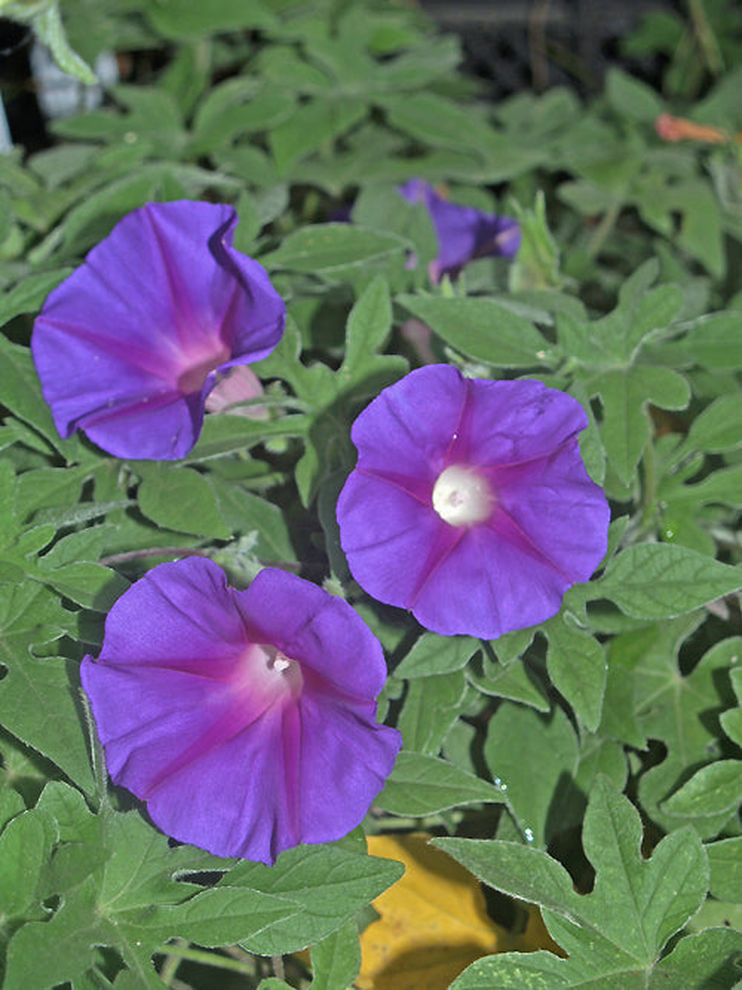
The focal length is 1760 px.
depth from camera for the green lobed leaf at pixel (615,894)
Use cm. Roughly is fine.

42 cm

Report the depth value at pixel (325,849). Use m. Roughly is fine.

0.41 m

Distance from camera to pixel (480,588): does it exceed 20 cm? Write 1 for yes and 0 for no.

1

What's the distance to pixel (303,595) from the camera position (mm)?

394 mm

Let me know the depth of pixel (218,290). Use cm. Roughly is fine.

46 cm

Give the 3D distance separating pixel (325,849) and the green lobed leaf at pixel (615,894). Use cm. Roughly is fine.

7 cm

